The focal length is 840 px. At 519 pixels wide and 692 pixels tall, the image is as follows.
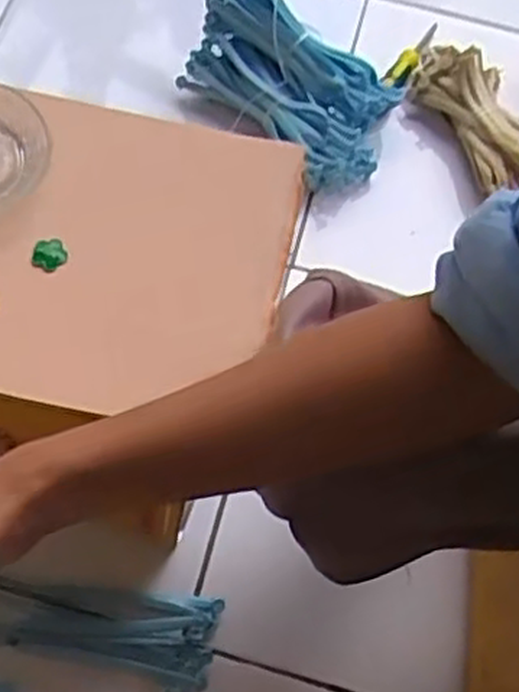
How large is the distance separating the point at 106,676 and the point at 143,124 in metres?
0.435

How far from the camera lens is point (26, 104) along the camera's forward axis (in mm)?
588

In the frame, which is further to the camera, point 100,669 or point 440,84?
point 440,84

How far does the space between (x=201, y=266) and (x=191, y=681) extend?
1.125 feet

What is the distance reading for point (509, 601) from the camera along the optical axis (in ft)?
2.098

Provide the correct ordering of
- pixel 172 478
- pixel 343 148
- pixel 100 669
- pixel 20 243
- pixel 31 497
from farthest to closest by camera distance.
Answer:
pixel 343 148 → pixel 100 669 → pixel 20 243 → pixel 172 478 → pixel 31 497

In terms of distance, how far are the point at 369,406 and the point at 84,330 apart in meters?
0.259

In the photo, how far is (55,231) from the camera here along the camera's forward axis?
56.2 cm

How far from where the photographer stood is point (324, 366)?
0.357m

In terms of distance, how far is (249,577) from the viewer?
714 millimetres

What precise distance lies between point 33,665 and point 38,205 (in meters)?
0.368

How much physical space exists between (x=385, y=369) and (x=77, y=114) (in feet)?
1.113

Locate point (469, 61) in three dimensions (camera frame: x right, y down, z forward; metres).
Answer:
(0.216, -0.295, 0.950)

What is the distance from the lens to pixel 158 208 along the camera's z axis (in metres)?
0.567

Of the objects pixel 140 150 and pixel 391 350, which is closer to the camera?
pixel 391 350

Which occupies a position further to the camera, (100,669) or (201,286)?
(100,669)

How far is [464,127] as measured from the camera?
37.00 inches

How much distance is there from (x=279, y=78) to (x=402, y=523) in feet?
1.870

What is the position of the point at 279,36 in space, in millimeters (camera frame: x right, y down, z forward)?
(17, -300, 871)

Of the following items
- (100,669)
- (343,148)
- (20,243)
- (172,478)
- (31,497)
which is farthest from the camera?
(343,148)

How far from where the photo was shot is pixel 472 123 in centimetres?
93.0

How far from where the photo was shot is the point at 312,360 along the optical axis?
35.8 cm

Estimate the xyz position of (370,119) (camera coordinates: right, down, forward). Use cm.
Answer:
(11.0, -22.6, 89.9)
